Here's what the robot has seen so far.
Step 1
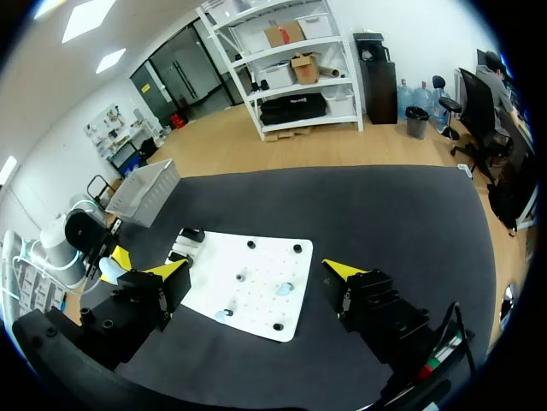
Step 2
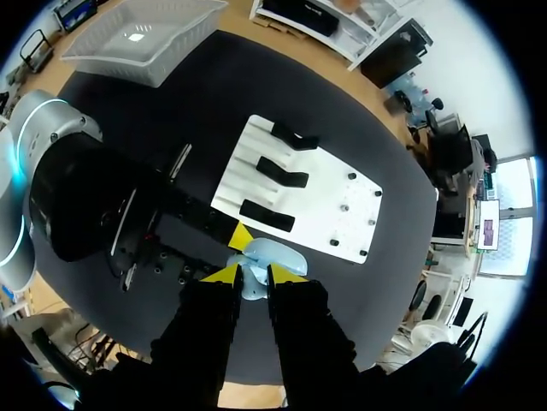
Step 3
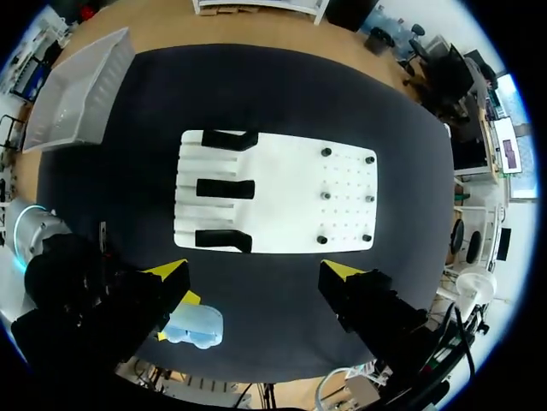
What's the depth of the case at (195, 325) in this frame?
About 8.9 cm from the camera.
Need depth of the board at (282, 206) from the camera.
Its depth is about 23.2 cm.
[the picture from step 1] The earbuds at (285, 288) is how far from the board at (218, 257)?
Looks like 14.0 cm.
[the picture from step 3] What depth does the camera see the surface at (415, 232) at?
Approximately 26.4 cm.
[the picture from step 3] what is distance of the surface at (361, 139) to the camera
Roughly 25.0 cm from the viewpoint.
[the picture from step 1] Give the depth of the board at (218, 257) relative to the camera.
Approximately 31.4 cm.
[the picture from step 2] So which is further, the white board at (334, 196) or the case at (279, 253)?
The white board is further.
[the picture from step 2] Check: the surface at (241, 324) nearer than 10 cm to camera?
no
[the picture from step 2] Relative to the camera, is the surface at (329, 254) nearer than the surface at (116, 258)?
no
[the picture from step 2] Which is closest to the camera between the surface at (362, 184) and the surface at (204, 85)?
Pretty sure it's the surface at (204, 85).
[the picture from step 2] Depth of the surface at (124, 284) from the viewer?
Somewhere near 10.3 cm.
